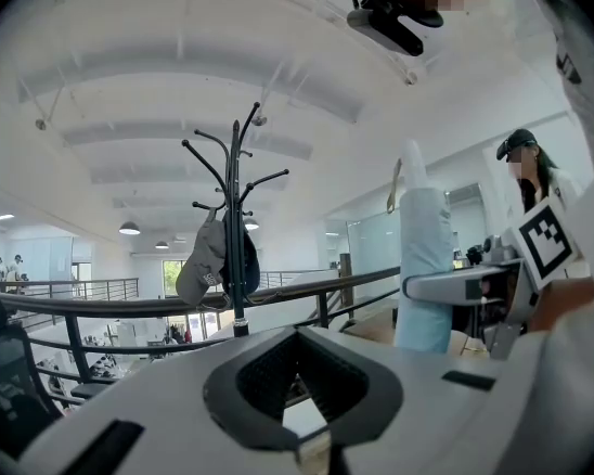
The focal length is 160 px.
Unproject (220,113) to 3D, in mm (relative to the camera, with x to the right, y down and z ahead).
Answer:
(-1361, -2255, 2415)

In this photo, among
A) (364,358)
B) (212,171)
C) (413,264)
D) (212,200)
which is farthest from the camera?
(212,200)

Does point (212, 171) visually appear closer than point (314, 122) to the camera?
Yes

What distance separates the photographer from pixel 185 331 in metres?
5.84

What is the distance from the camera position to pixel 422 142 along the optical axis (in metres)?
1.67

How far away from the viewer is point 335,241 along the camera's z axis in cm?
464.6

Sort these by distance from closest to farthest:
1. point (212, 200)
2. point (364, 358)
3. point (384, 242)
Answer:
point (364, 358) → point (384, 242) → point (212, 200)

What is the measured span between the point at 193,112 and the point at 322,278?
12.685 ft

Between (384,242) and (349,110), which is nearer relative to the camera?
(349,110)

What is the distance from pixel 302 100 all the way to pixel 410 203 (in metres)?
2.86

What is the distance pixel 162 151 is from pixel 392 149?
4.40 meters

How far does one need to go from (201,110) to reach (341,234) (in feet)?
14.78

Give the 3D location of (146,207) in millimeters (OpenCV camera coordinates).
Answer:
(-4822, -1019, 4156)

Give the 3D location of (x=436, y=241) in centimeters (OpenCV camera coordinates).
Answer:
(15.6, 0.3, 15.2)

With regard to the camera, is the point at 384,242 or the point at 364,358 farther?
the point at 384,242

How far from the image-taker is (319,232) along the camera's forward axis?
4212mm

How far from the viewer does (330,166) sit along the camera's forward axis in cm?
328.8

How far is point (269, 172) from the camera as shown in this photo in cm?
433.9

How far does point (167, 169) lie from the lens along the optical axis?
330.8cm

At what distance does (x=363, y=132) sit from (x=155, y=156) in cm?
432.5

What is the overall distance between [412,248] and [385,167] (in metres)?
2.56

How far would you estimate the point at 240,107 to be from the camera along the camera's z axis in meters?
2.38

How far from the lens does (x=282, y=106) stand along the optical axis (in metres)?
2.45
